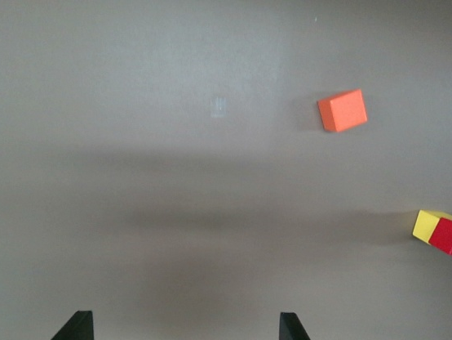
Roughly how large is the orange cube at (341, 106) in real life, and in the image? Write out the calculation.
Physical size ≈ 5.5 cm
Edges: (338, 93), (347, 128)
Size in the image = √((347 - 338)² + (128 - 93)²) = 36 px
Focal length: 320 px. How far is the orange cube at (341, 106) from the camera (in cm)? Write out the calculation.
Distance = focal length × physical size / size in the image = 320 × 5.5 / 36 = 48.9 cm
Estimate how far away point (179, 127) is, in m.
0.506
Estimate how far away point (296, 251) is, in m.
0.587
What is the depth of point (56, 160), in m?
0.512
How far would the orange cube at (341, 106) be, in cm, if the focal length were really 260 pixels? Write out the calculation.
Distance = focal length × physical size / size in the image = 260 × 5.5 / 36 = 39.7 cm
